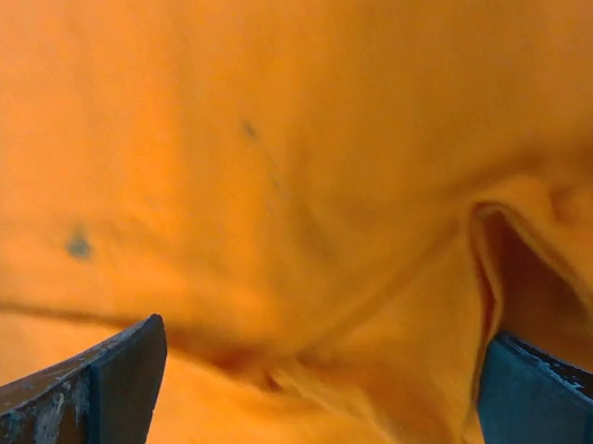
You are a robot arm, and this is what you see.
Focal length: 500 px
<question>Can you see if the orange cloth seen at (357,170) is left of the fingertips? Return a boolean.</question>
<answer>false</answer>
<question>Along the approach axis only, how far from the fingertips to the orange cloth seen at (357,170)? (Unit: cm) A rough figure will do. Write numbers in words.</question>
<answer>four centimetres</answer>
